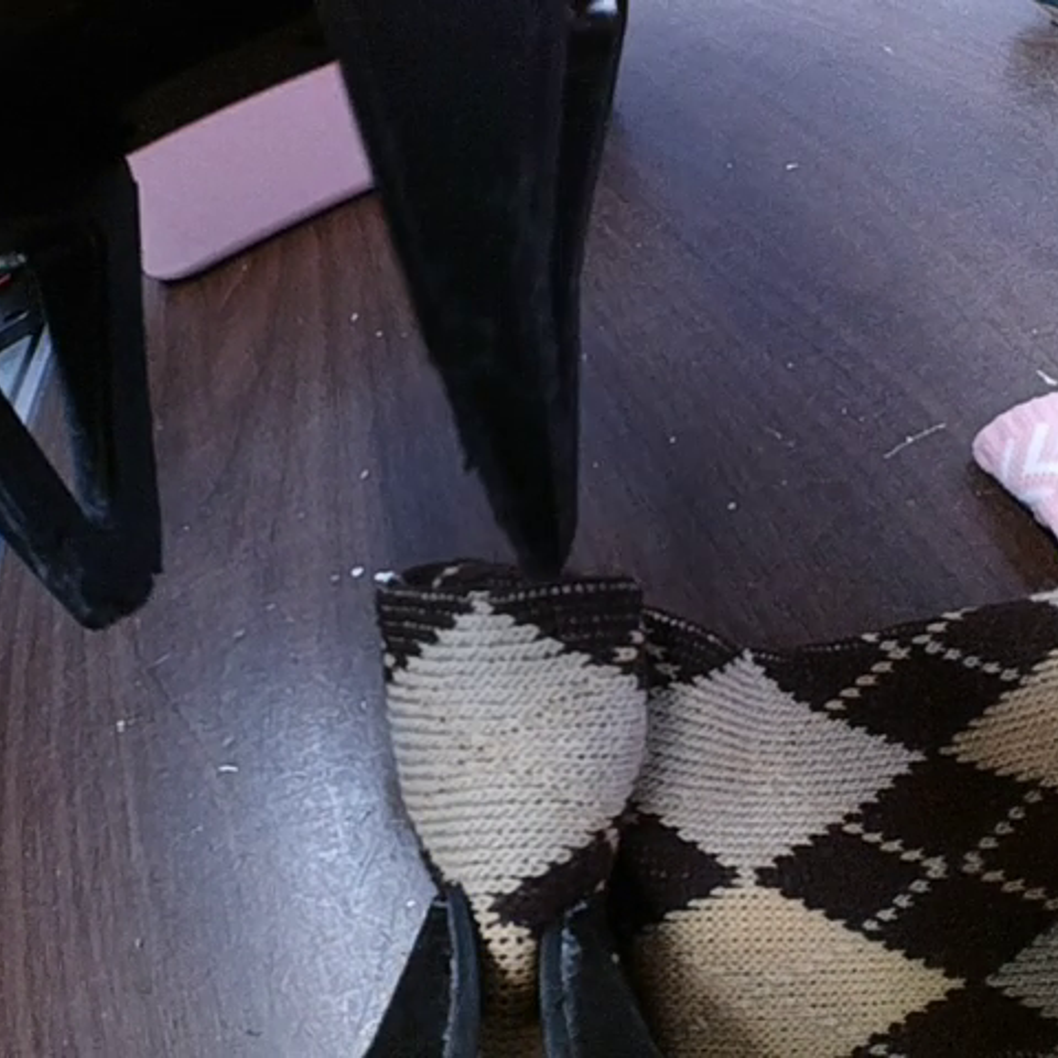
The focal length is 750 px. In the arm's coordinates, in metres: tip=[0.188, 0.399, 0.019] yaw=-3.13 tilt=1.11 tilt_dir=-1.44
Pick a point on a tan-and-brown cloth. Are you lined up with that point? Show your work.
Tan-and-brown cloth: pixel (534, 728)
Where the gripper would land, going straight down: (512, 924)
Gap right in the picture ≈ 0.008 m
Gap up in the picture ≈ 0.020 m
Picture right, in the arm's axes = (cos(yaw), sin(yaw)) = (cos(-3.13), sin(-3.13)) = (-1.000, -0.012)
Picture up, in the arm's axes = (-sin(yaw), cos(yaw)) = (0.012, -1.000)
Move = gap right × picture right + gap up × picture up = 0.008 × (-1.000, -0.012) + 0.020 × (0.012, -1.000) = (-0.008, -0.020) m
Target = tip + move = (0.188, 0.399) + (-0.008, -0.020) = (0.180, 0.379) m
Distance to move = √((-0.008)² + (-0.020)²) = 0.022 m
Lined up (within 0.02 m)? 0.022 ≥ 0.02, so no
